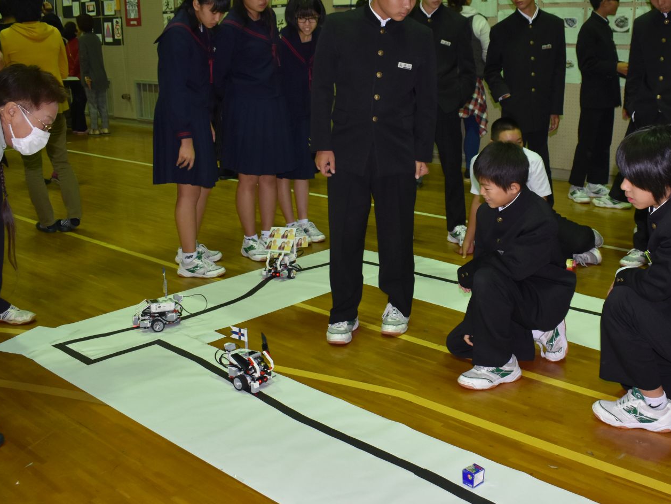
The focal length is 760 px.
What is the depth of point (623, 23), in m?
6.64
